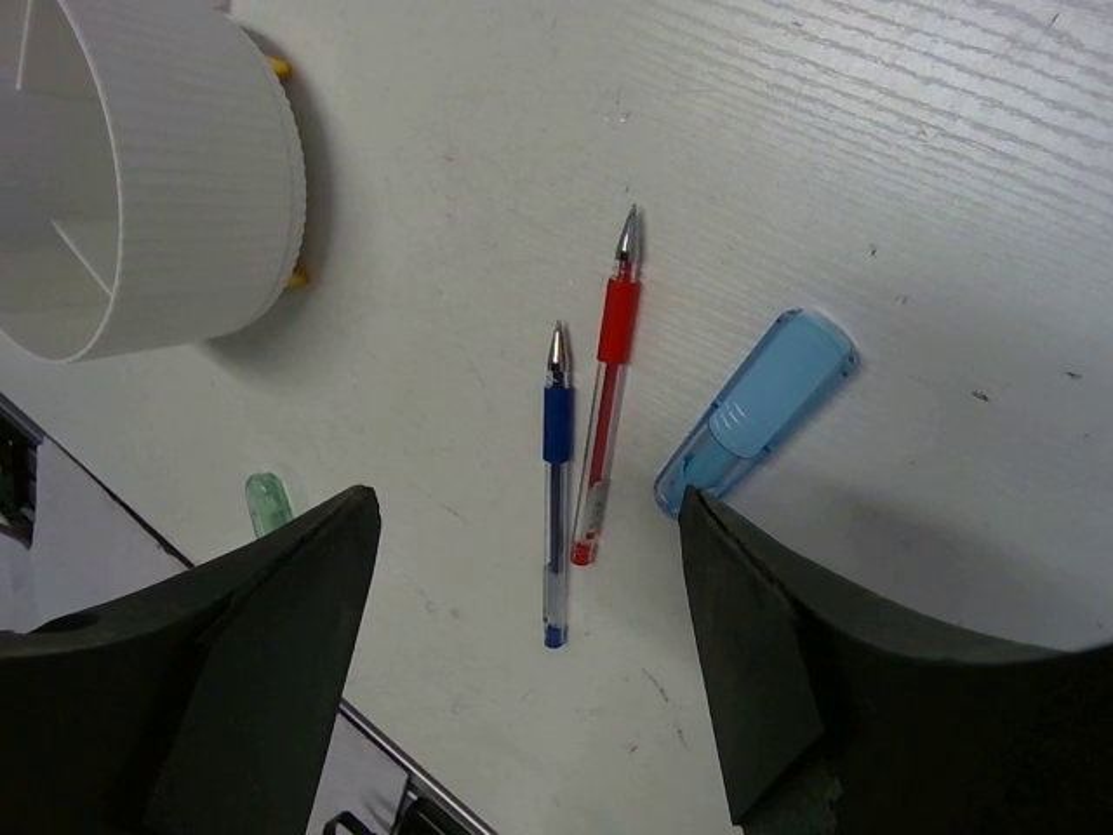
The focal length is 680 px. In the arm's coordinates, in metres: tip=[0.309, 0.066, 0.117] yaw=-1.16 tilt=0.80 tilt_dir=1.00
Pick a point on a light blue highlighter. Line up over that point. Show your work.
Light blue highlighter: at (757, 414)
Where the gripper would land: (691, 411)
Gap right in the picture ≈ 0.026 m
Gap up in the picture ≈ 0.005 m
Picture right, in the arm's axes = (cos(yaw), sin(yaw)) = (cos(-1.16), sin(-1.16)) = (0.399, -0.917)
Picture up, in the arm's axes = (-sin(yaw), cos(yaw)) = (0.917, 0.399)
Move = gap right × picture right + gap up × picture up = 0.026 × (0.399, -0.917) + 0.005 × (0.917, 0.399) = (0.015, -0.022) m
New position = tip + move = (0.309, 0.066) + (0.015, -0.022) = (0.324, 0.044) m
Length of the move = √(0.015² + (-0.022)²) = 0.027 m
Lined up before moving (within 0.02 m)? 0.027 ≥ 0.02, so no
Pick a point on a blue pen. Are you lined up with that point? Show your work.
Blue pen: at (555, 470)
Where the gripper would land: (691, 411)
Gap right in the picture ≈ -0.052 m
Gap up in the picture ≈ -0.030 m
Picture right, in the arm's axes = (cos(yaw), sin(yaw)) = (cos(-1.16), sin(-1.16)) = (0.399, -0.917)
Picture up, in the arm's axes = (-sin(yaw), cos(yaw)) = (0.917, 0.399)
Move = gap right × picture right + gap up × picture up = -0.052 × (0.399, -0.917) + (-0.030) × (0.917, 0.399) = (-0.048, 0.036) m
New position = tip + move = (0.309, 0.066) + (-0.048, 0.036) = (0.261, 0.102) m
Length of the move = √((-0.048)² + 0.036²) = 0.060 m
Lined up (within 0.02 m)? 0.060 ≥ 0.02, so no
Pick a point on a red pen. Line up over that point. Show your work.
Red pen: at (604, 409)
Where the gripper would land: (691, 411)
Gap right in the picture ≈ -0.033 m
Gap up in the picture ≈ -0.002 m
Picture right, in the arm's axes = (cos(yaw), sin(yaw)) = (cos(-1.16), sin(-1.16)) = (0.399, -0.917)
Picture up, in the arm's axes = (-sin(yaw), cos(yaw)) = (0.917, 0.399)
Move = gap right × picture right + gap up × picture up = -0.033 × (0.399, -0.917) + (-0.002) × (0.917, 0.399) = (-0.015, 0.029) m
New position = tip + move = (0.309, 0.066) + (-0.015, 0.029) = (0.294, 0.095) m
Length of the move = √((-0.015)² + 0.029²) = 0.033 m
Lined up before moving (within 0.02 m)? 0.033 ≥ 0.02, so no
